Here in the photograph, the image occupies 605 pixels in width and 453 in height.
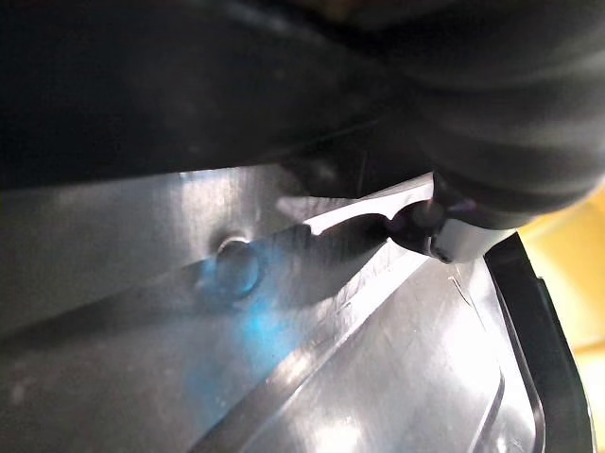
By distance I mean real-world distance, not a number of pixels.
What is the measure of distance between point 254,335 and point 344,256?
0.123ft

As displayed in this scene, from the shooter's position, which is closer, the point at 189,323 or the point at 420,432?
the point at 189,323

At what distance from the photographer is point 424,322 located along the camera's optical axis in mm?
126

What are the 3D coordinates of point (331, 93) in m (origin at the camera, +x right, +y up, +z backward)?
(0.005, 0.033, -0.066)

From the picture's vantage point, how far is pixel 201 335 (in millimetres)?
64

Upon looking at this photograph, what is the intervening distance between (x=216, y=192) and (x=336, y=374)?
0.210 ft

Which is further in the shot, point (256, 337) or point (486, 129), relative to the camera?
point (256, 337)

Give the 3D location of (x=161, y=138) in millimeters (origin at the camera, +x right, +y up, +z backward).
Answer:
(-30, 20, -57)

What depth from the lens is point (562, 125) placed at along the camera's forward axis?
0.124ft

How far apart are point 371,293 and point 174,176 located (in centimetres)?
7.4

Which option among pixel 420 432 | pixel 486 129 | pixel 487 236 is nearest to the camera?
pixel 486 129

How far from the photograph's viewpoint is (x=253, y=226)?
73mm

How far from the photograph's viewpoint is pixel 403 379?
0.354 feet

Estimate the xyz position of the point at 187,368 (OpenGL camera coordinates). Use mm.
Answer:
(-26, -29, -62)

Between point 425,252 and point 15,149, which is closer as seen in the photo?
point 15,149

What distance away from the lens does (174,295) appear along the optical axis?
0.062m

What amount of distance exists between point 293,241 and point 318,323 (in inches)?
1.04

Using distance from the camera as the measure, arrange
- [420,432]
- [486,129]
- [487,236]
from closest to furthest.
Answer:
1. [486,129]
2. [487,236]
3. [420,432]

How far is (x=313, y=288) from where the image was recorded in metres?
0.085

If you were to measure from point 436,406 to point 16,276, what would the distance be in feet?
0.448

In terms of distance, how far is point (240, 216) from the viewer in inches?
2.80

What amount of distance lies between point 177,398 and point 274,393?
24 millimetres

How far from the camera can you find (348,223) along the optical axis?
3.68 inches
